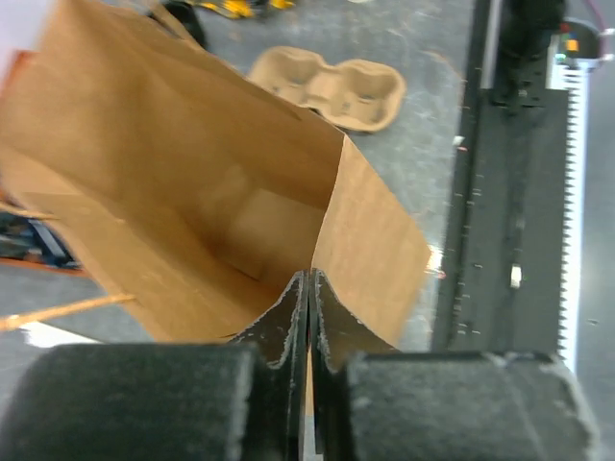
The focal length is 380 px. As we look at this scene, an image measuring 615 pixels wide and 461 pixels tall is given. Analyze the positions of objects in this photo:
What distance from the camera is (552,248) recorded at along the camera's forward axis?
1.462 feet

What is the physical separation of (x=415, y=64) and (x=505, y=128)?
15.9 centimetres

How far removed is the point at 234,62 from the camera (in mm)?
600

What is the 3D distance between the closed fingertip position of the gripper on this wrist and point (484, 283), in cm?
36.5

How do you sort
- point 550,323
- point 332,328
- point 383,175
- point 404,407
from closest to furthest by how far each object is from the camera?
point 404,407, point 332,328, point 550,323, point 383,175

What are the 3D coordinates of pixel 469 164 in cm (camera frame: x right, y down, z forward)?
(20.7, -8.9, 49.5)

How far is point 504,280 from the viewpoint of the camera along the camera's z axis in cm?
44.4

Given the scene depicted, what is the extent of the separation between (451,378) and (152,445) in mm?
25

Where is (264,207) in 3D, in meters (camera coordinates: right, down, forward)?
(-0.053, -0.026, 0.417)

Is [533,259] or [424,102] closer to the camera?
[533,259]

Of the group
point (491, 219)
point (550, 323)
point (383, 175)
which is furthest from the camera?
point (383, 175)

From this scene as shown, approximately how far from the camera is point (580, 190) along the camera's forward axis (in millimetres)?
459

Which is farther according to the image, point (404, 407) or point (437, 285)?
point (437, 285)

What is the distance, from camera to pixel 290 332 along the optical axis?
0.280 feet

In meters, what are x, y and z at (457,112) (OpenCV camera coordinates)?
(0.200, -0.164, 0.516)

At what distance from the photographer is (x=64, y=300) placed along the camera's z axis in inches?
20.84

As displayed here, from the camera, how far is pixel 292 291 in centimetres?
11.6

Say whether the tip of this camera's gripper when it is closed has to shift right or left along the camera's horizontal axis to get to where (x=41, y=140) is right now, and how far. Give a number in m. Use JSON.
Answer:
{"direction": "left", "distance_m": 0.186}

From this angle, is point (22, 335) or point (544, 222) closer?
point (544, 222)

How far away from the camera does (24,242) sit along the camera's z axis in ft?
1.621

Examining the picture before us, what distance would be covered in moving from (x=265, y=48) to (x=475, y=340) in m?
0.522

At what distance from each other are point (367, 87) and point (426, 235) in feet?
0.725

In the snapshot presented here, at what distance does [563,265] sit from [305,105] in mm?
379

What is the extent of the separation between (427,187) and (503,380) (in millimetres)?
485

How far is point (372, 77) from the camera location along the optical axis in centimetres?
51.0

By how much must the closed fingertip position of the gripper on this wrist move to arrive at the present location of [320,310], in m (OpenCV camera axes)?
(0.004, 0.002, -0.052)

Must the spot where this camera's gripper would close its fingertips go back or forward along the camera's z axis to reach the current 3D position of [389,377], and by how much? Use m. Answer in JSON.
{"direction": "back", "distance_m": 0.115}
